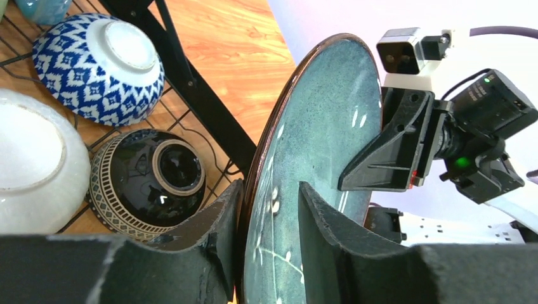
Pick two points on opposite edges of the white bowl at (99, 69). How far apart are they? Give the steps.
Physical span ≈ 9.4 cm
Edges: (73, 111), (125, 22)
Span in pixels = sqrt((125 - 73)^2 + (111 - 22)^2) = 103 px
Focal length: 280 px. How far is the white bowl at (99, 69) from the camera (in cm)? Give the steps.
Depth = focal length * physical span / span in pixels = 280 * 9.4 / 103 = 25.6 cm
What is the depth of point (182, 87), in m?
0.350
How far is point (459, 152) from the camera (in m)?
0.339
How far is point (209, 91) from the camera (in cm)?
34.3
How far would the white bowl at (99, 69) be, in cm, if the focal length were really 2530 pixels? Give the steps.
Depth = focal length * physical span / span in pixels = 2530 * 9.4 / 103 = 230.9 cm
